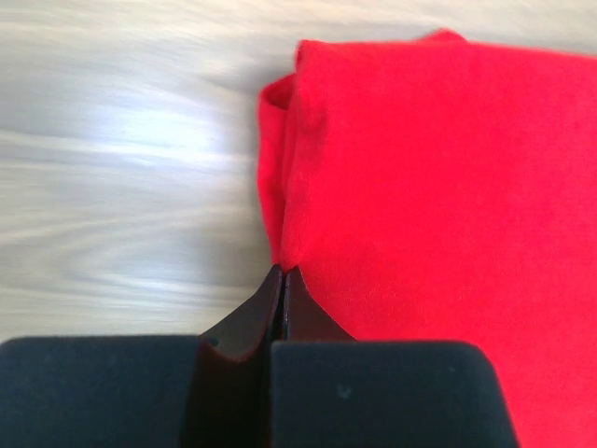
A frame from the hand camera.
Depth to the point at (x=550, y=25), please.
~15.0 centimetres
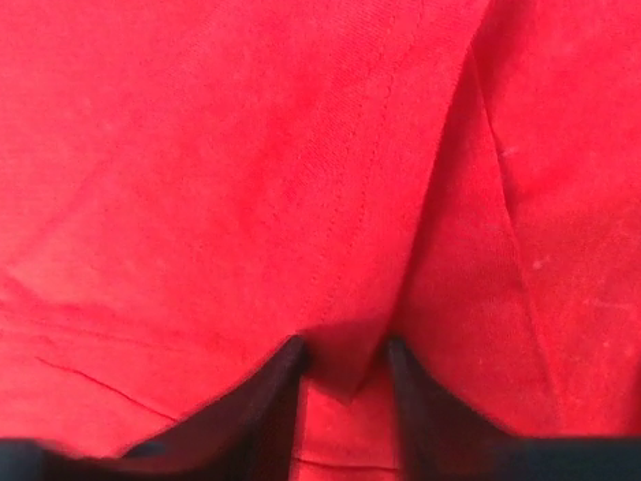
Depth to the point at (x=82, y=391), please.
~19.8 centimetres
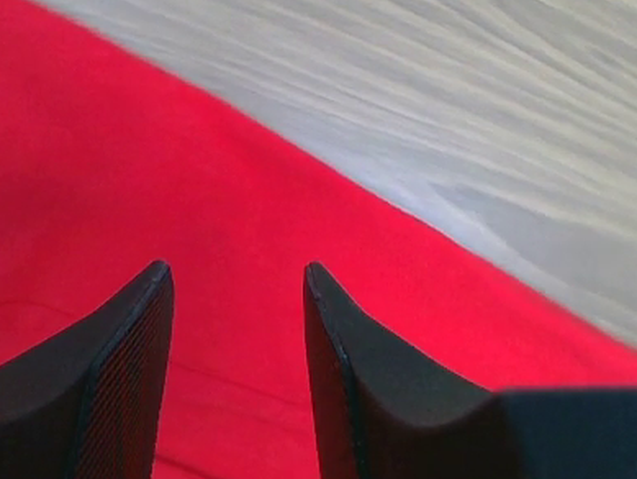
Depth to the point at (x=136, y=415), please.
~10.3 centimetres
